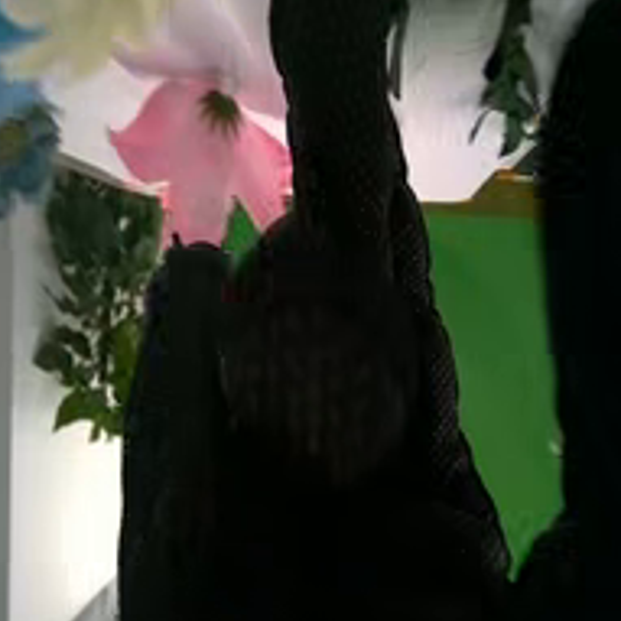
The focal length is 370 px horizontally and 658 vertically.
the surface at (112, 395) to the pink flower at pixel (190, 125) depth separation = 3.0 m.
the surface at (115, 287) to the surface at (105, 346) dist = 0.3 m.
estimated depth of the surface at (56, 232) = 2.8 m.
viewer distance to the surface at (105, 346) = 3.1 m.
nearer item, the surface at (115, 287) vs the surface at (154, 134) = The surface at (154, 134).
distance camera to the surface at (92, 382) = 3.0 m.
